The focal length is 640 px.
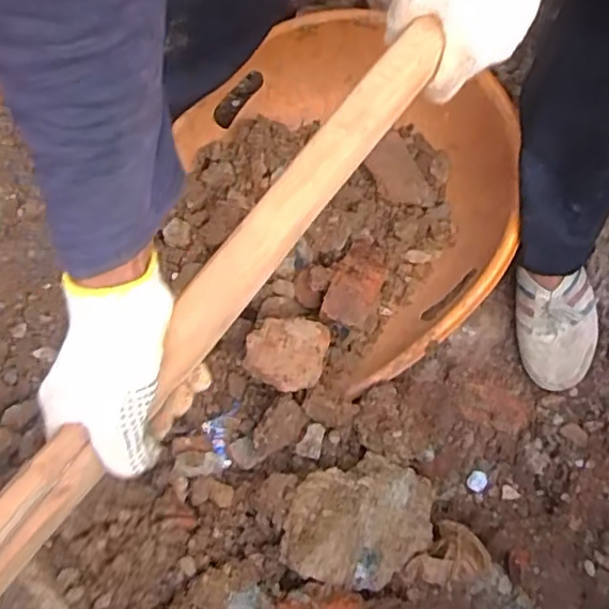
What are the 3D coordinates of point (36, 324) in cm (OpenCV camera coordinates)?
(-34.4, 2.5, 81.8)

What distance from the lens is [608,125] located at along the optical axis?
0.560m

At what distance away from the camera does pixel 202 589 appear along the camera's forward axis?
1.882 feet

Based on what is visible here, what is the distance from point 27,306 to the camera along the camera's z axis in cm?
82.8

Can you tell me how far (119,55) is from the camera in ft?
0.978

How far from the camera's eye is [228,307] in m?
0.420

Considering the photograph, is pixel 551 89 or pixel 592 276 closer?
pixel 551 89

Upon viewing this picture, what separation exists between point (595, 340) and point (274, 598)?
0.492 metres

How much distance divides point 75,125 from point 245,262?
5.78 inches

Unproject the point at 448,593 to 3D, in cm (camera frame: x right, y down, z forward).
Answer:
(14.8, 29.8, 65.7)

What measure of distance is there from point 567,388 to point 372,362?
0.261 m

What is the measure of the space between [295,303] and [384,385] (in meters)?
0.140

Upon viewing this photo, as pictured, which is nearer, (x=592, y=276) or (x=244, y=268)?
(x=244, y=268)

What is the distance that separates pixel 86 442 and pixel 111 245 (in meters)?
0.130

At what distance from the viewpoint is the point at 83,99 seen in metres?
0.301

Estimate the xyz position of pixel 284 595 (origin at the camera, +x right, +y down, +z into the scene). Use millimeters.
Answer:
(-19, 277, 607)

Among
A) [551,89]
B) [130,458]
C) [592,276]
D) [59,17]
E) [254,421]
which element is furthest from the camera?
[592,276]

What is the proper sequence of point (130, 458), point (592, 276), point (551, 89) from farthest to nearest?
point (592, 276) > point (551, 89) > point (130, 458)

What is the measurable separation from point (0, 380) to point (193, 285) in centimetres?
49.1

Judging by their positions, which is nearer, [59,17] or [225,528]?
[59,17]

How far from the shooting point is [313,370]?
0.695 metres

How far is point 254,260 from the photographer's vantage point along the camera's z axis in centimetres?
42.2

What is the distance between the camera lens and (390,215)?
83.3 centimetres
